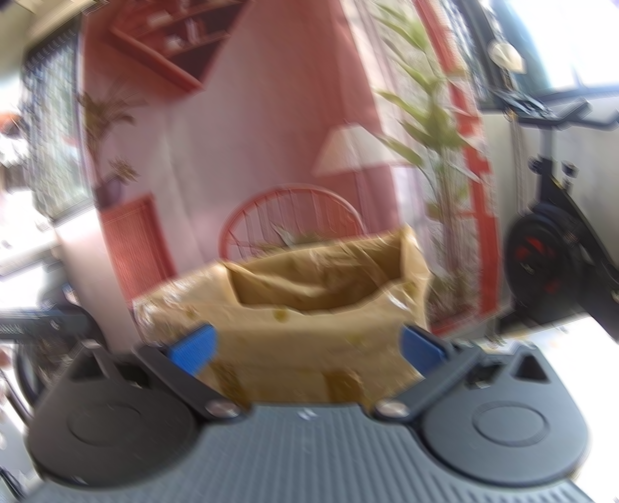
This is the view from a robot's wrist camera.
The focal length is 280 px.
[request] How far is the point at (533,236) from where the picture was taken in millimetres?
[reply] Approx. 896mm
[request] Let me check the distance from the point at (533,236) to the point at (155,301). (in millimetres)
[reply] Approx. 1237mm
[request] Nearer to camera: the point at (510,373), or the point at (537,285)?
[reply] The point at (510,373)
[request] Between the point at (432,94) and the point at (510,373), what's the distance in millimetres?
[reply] Approx. 899mm
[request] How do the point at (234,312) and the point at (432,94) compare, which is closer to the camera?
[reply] The point at (234,312)
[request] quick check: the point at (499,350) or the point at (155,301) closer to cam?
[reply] The point at (155,301)
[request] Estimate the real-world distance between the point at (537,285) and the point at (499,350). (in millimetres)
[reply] Approx. 840mm
